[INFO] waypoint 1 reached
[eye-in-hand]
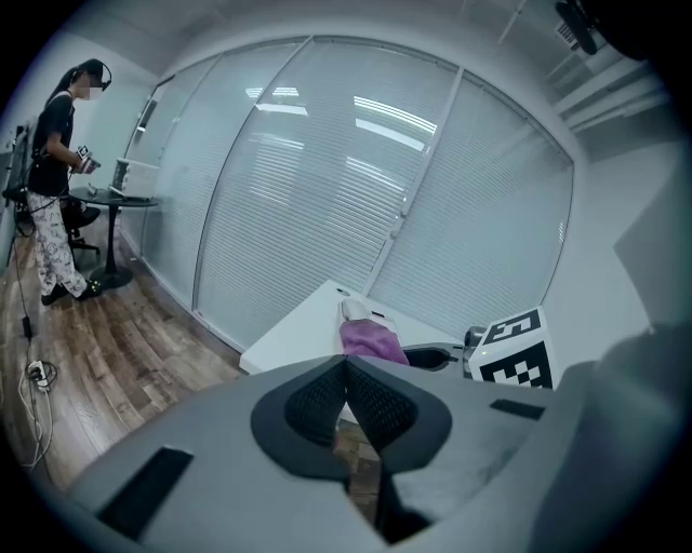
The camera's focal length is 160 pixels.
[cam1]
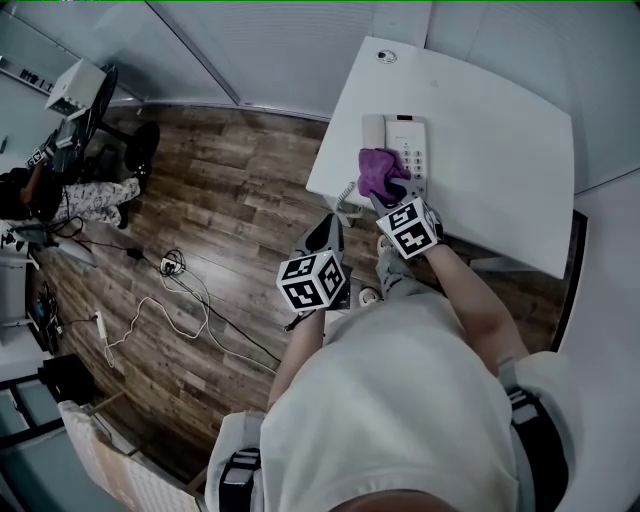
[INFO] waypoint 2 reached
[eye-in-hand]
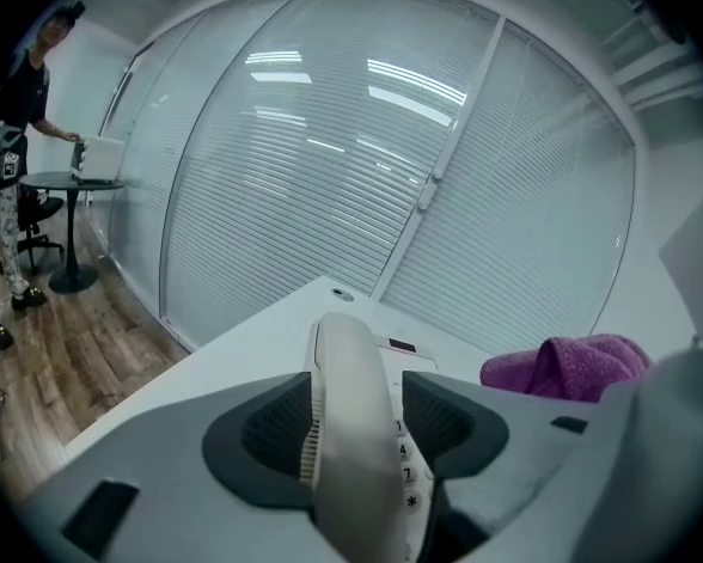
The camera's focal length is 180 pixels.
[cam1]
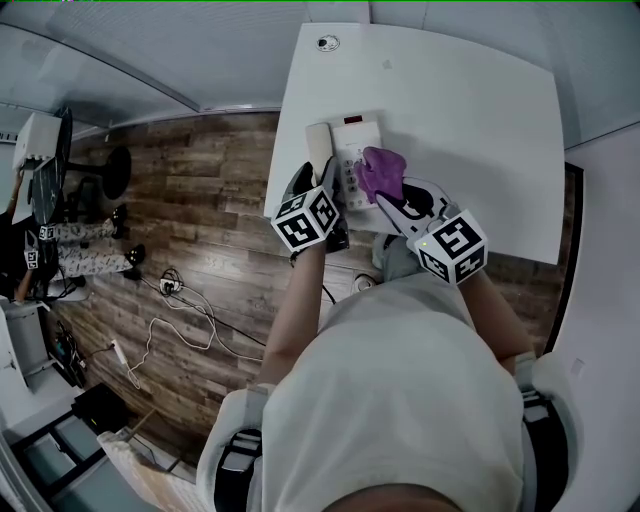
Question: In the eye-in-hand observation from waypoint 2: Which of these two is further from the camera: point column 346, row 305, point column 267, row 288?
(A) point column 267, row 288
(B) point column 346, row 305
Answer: (A) point column 267, row 288

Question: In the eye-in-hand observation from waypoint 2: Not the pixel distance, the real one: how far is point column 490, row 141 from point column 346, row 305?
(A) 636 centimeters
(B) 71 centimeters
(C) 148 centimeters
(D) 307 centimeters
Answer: (B) 71 centimeters

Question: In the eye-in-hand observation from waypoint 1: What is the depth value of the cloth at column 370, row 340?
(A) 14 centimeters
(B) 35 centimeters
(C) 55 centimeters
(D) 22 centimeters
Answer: (D) 22 centimeters

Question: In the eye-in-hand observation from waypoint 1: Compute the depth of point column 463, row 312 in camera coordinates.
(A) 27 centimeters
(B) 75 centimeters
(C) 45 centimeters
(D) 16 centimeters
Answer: (B) 75 centimeters

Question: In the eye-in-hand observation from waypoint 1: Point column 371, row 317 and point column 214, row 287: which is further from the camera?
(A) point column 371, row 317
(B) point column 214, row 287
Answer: (B) point column 214, row 287

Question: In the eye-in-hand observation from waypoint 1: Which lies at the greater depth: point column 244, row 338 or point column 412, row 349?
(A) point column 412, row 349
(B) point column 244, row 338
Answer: (B) point column 244, row 338

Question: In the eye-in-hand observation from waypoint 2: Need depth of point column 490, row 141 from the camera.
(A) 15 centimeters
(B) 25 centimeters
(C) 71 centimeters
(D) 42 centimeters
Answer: (D) 42 centimeters

